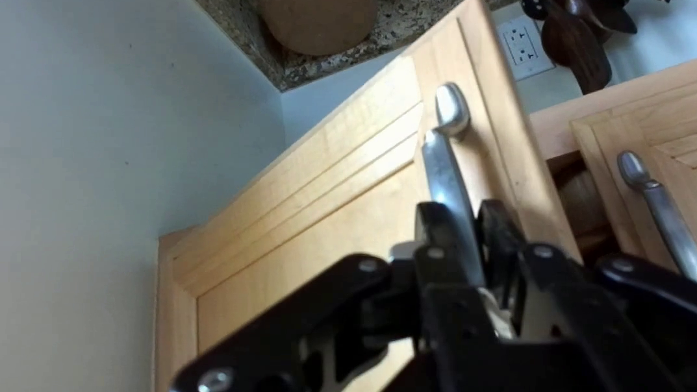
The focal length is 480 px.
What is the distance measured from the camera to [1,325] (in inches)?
12.51

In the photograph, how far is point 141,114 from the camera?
50.6cm

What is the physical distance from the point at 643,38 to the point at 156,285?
69.8 centimetres

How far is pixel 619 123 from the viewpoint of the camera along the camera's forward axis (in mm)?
305

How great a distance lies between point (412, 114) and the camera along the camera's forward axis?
8.89 inches

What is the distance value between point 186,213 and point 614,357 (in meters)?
0.492

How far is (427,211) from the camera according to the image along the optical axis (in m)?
0.156

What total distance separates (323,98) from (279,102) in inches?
3.24

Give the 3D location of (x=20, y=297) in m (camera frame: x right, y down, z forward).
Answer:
(-0.220, 0.068, 0.335)

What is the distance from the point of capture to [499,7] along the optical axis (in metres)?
0.770

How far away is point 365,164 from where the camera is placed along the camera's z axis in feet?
0.818

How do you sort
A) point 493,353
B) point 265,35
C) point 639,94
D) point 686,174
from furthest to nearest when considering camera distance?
point 265,35, point 639,94, point 686,174, point 493,353

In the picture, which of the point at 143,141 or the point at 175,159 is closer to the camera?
the point at 143,141

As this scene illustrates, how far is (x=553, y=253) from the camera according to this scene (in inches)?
4.89

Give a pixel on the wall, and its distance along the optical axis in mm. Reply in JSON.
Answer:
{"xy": [88, 154], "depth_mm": 425}

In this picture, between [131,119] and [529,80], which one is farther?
[529,80]

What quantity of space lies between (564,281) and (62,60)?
0.460m

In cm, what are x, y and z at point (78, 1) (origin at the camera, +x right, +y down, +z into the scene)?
(-25.7, -18.7, 47.3)
